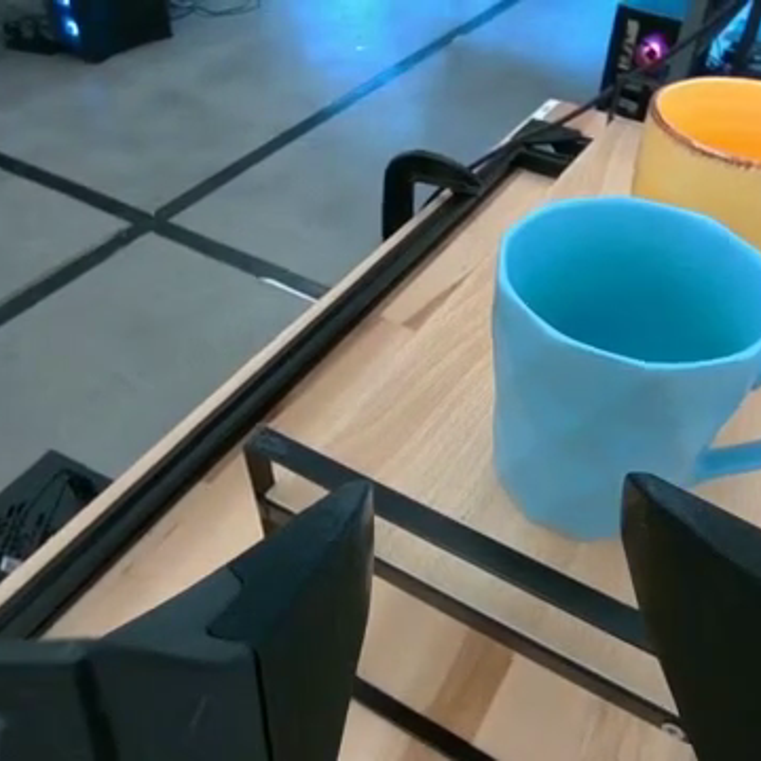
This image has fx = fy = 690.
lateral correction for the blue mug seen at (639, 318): right
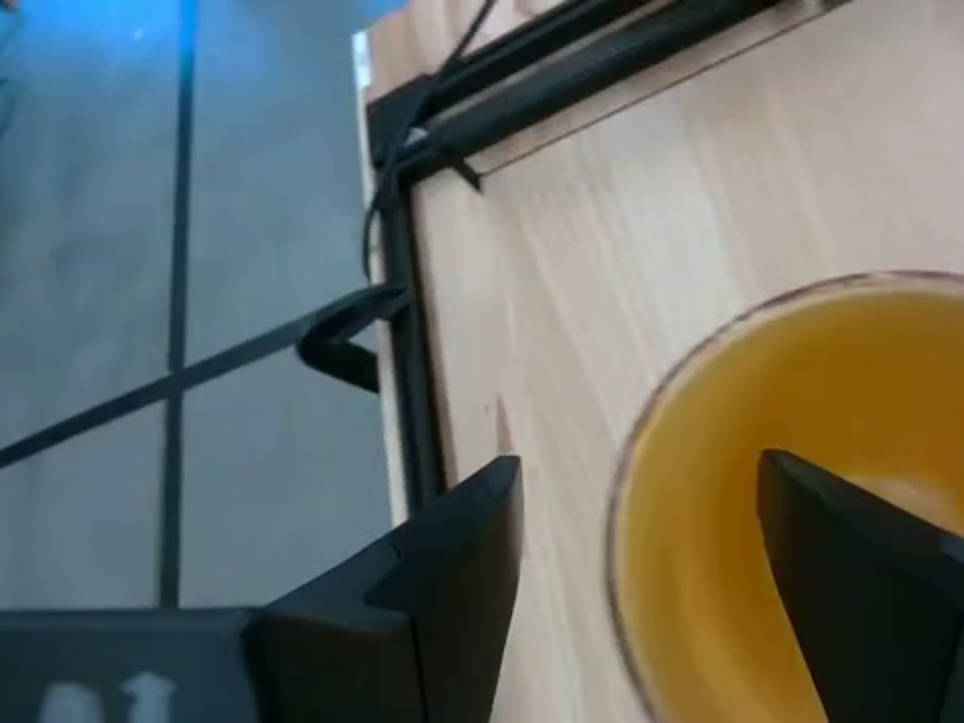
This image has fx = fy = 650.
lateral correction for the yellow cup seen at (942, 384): right
